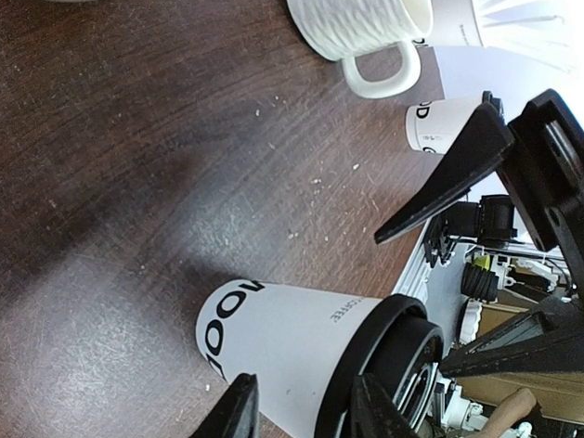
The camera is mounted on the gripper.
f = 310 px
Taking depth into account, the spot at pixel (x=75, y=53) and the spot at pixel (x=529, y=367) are 24.3cm apart.
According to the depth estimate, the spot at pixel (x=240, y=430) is 6.8cm from the camera.
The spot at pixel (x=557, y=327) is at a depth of 9.8cm.
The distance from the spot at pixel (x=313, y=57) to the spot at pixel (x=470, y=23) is 22.0cm.
